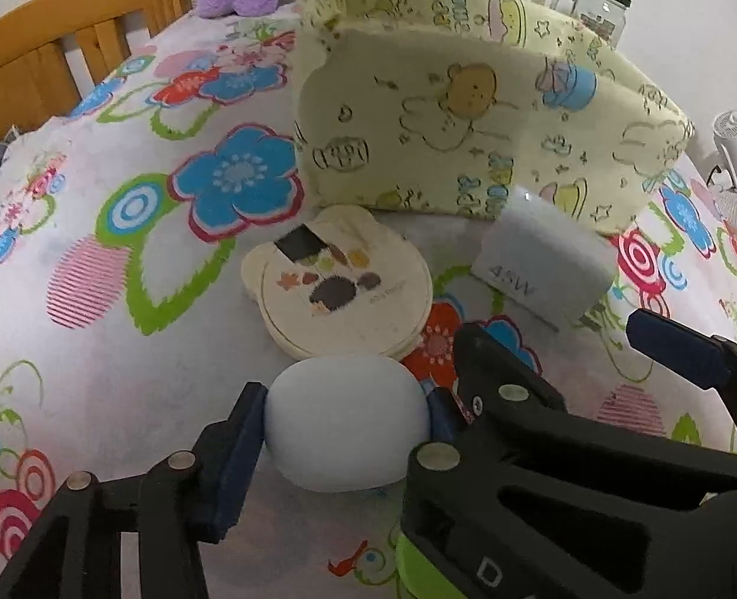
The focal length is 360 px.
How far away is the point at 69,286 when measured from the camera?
5.73 inches

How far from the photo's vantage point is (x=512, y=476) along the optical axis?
0.053 metres

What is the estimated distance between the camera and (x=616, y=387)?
0.149 meters

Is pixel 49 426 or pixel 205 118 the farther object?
pixel 205 118

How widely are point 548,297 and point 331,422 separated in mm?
109

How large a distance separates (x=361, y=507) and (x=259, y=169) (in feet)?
0.590

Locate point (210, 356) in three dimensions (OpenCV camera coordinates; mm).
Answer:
(-65, 24, 139)

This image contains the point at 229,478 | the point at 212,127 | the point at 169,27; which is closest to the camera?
the point at 229,478

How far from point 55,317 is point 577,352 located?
0.266 meters

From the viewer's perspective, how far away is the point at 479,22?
19.9 centimetres

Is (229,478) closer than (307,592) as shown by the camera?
Yes

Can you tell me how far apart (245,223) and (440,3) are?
20.6cm

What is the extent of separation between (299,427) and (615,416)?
149 mm

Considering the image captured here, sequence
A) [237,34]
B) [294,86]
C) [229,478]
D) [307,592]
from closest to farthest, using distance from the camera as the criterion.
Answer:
[229,478], [307,592], [294,86], [237,34]

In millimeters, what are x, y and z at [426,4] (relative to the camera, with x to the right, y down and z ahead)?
(45, -206, 190)

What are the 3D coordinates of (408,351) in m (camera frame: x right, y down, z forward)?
(0.016, 0.021, 0.143)

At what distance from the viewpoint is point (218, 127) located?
21.4 centimetres

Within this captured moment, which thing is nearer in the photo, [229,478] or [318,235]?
[229,478]

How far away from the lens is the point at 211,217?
17.4cm

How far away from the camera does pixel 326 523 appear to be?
113 mm

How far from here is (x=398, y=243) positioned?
16.5 cm

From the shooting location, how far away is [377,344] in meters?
0.140

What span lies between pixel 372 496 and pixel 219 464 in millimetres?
71
